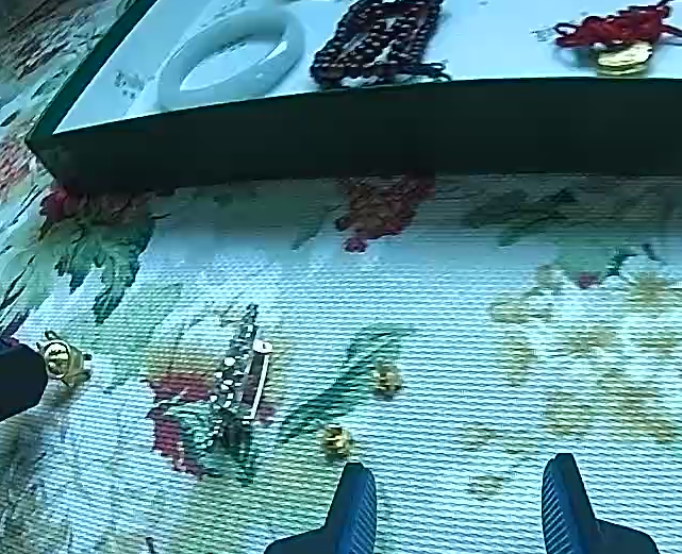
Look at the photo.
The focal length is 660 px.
1. Is the distance from the camera to the spot at pixel <483, 197> smaller than the distance from the camera to the spot at pixel <544, 392>? Yes or no?
No
2. What distance is the spot at pixel <476, 448> from the camera at? Answer in a sentence.
The depth of the spot at pixel <476, 448> is 0.142 m.
3. How much distance separates the camera from the spot at pixel <470, 414>? Answer in a sentence.
The spot at pixel <470, 414> appears at a camera distance of 0.148 m.
4. If I'm looking through this camera, how far away is the spot at pixel <318, 126>? Answer in a sentence.
From the viewpoint of this photo, the spot at pixel <318, 126> is 0.194 m away.
5. Could you estimate how far the spot at pixel <55, 175> is from the camera? Answer in a sentence.
The depth at the spot at pixel <55, 175> is 0.254 m.
6. In this picture, how far from the camera is the spot at pixel <436, 549>? Answer in a sentence.
By my estimate, the spot at pixel <436, 549> is 0.131 m from the camera.
